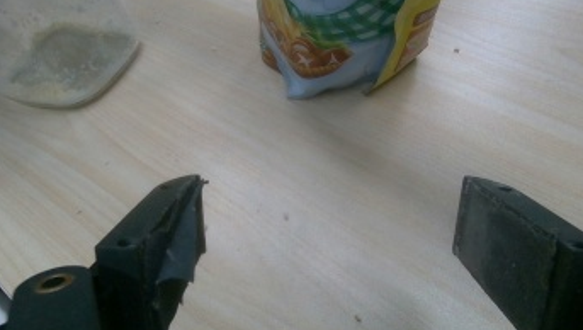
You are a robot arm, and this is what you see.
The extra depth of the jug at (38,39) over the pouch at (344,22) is 4 centimetres.
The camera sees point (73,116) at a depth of 20 centimetres.
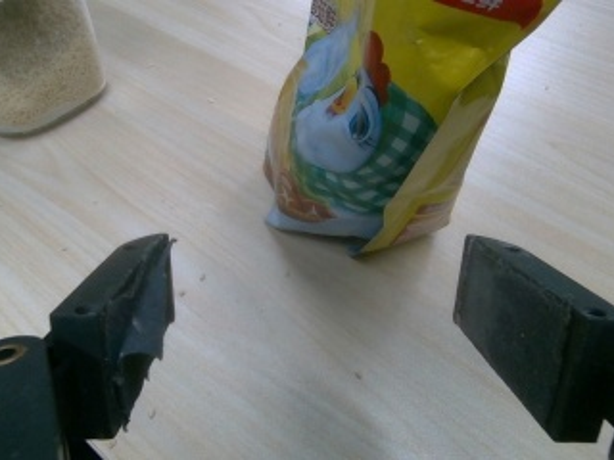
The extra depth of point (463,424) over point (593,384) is 6 centimetres.
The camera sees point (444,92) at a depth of 10 centimetres.
